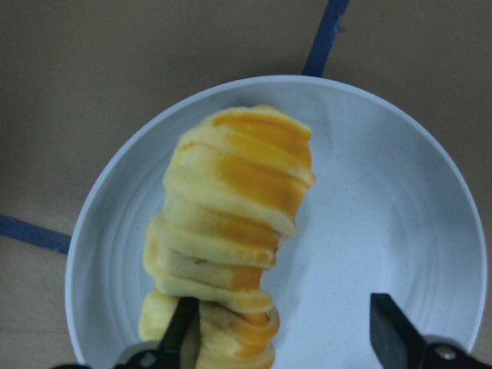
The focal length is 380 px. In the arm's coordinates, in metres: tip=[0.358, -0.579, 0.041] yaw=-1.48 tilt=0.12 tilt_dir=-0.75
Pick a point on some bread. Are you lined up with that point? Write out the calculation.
Bread: at (229, 223)
Spot straight below the gripper: (270, 280)
Error right in the picture ~ -0.021 m
Error up in the picture ~ 0.040 m
Picture right, in the arm's axes = (cos(yaw), sin(yaw)) = (cos(-1.48), sin(-1.48)) = (0.091, -0.996)
Picture up, in the arm's axes = (-sin(yaw), cos(yaw)) = (0.996, 0.091)
Move = error right * picture right + error up * picture up = -0.021 * (0.091, -0.996) + 0.040 * (0.996, 0.091) = (0.038, 0.025) m
New position = tip + move = (0.358, -0.579) + (0.038, 0.025) = (0.396, -0.554) m
Distance to move = sqrt(0.038**2 + 0.025**2) = 0.045 m
Lined up (within 0.02 m)? 0.045 >= 0.02, so no
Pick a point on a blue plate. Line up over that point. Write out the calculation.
Blue plate: at (399, 182)
Spot straight below the gripper: (270, 280)
Error right in the picture ~ 0.068 m
Error up in the picture ~ 0.050 m
Picture right, in the arm's axes = (cos(yaw), sin(yaw)) = (cos(-1.48), sin(-1.48)) = (0.091, -0.996)
Picture up, in the arm's axes = (-sin(yaw), cos(yaw)) = (0.996, 0.091)
Move = error right * picture right + error up * picture up = 0.068 * (0.091, -0.996) + 0.050 * (0.996, 0.091) = (0.056, -0.063) m
New position = tip + move = (0.358, -0.579) + (0.056, -0.063) = (0.414, -0.642) m
Distance to move = sqrt(0.056**2 + (-0.063)**2) = 0.084 m
Lined up before the move (within 0.02 m)? 0.084 >= 0.02, so no
